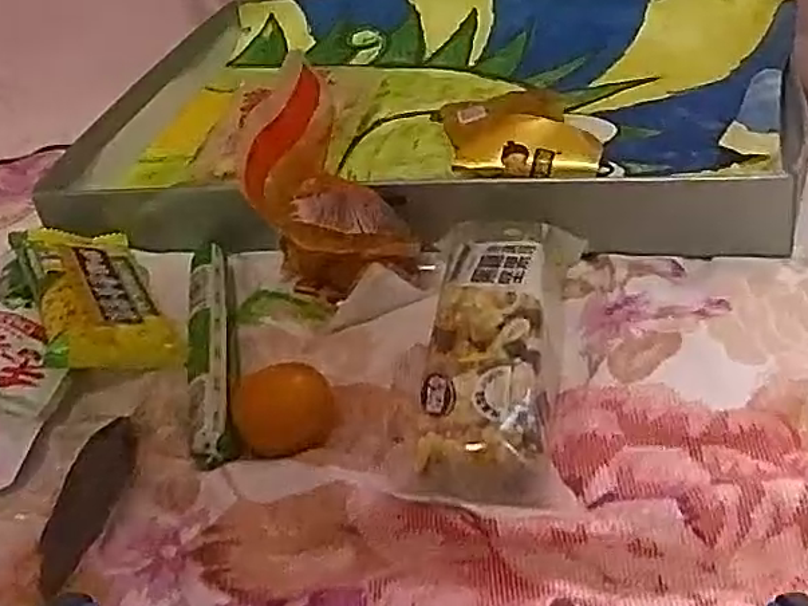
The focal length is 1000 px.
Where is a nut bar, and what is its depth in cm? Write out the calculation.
Position in the image: (484, 384)
Edges: (426, 356), (555, 367)
Size in the image = √((555 − 426)² + (367 − 356)²) = 129 px
Real size ≈ 4.1 cm
Depth = focal length × real size / size in the image = 1000 × 4.1 / 129 = 31.8 cm
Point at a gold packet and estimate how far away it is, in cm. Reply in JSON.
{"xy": [524, 136], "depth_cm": 43.7}
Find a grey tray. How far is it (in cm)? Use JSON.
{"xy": [424, 219], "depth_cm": 40.0}
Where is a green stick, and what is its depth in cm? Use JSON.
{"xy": [209, 364], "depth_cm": 35.5}
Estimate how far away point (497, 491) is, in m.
0.287
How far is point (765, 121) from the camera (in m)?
0.433
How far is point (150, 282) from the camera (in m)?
0.428
